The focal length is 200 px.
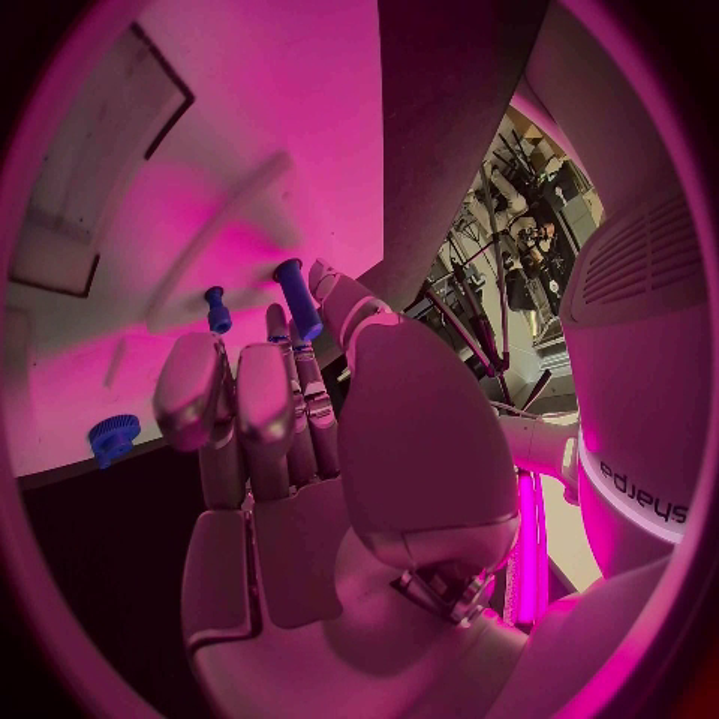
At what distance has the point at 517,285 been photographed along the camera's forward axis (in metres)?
2.071

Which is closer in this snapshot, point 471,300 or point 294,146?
point 294,146

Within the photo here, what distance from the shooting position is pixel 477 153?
0.426 ft

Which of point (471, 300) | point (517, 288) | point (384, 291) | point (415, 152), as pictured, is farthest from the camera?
point (517, 288)

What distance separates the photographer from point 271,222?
91mm

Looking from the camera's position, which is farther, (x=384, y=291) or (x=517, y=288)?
(x=517, y=288)

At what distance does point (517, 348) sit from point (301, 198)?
3556 millimetres

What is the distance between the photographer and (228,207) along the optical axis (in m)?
0.068

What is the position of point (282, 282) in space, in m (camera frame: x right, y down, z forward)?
(-0.046, -0.039, 0.122)

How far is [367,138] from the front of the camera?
0.081 m

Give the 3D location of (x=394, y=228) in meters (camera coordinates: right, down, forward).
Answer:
(0.042, -0.104, 0.184)

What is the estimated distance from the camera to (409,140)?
3.76 inches

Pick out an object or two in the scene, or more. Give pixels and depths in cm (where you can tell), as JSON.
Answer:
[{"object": "blue peg", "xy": [298, 297], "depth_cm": 11.9}, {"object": "small knob", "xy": [111, 438]}]

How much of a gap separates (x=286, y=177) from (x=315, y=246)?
0.056 meters

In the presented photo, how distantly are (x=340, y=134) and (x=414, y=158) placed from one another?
0.069 meters

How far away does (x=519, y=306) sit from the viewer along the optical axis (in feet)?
7.207

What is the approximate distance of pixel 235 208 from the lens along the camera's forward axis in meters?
0.071

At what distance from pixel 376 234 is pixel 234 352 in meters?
0.166
